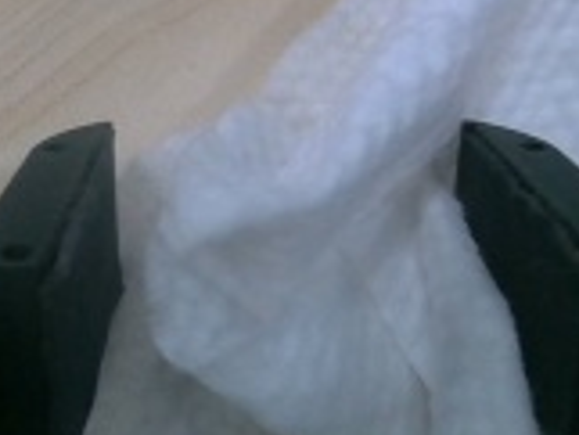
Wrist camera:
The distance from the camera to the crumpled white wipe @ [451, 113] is 10.6 cm.
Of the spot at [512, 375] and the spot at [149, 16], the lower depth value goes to the spot at [512, 375].
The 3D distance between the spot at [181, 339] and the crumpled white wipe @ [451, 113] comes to 4.7 cm.
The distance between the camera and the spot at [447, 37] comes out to 10.4 cm.
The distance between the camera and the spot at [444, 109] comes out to 10.3 cm.
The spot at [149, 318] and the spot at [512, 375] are 4.0 cm apart.
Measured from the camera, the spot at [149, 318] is 9.1 cm away.
